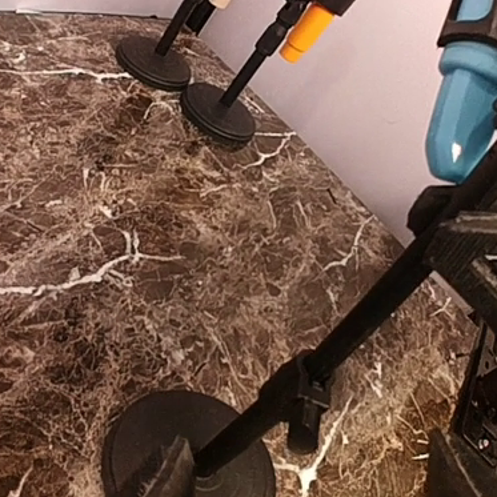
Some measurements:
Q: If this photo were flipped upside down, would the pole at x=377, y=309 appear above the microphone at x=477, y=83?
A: Yes
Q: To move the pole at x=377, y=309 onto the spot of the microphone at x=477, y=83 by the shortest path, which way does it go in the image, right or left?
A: Right
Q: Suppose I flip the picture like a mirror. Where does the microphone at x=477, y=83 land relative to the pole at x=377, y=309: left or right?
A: Left
